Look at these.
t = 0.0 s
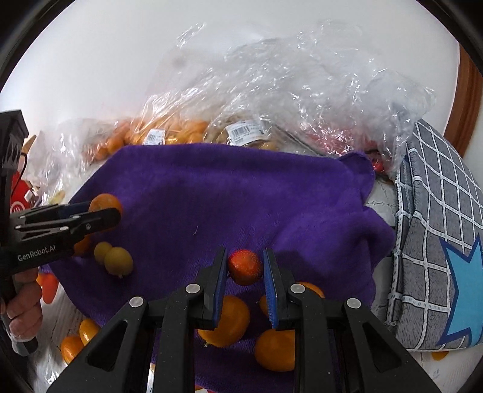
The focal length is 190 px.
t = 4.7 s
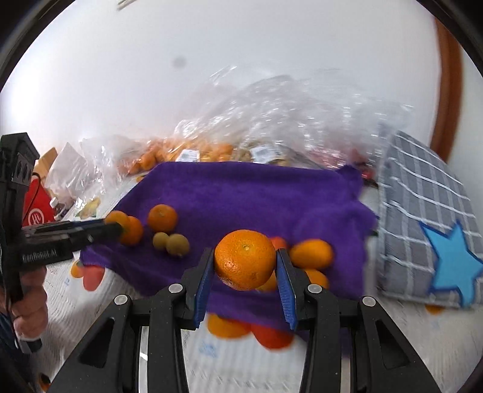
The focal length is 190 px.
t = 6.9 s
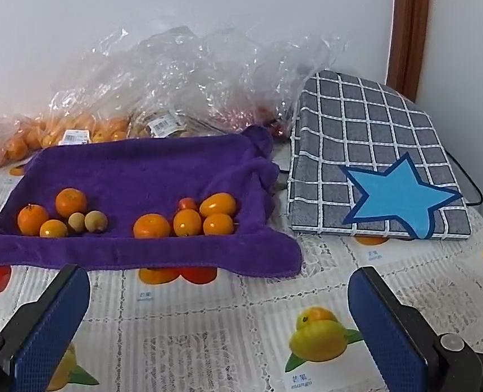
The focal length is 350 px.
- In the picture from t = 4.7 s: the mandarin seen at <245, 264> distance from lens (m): 0.099
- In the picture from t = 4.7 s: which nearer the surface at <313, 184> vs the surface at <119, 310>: surface at <119, 310>
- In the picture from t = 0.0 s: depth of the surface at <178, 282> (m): 0.136
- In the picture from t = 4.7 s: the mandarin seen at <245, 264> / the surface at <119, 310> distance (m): 0.069
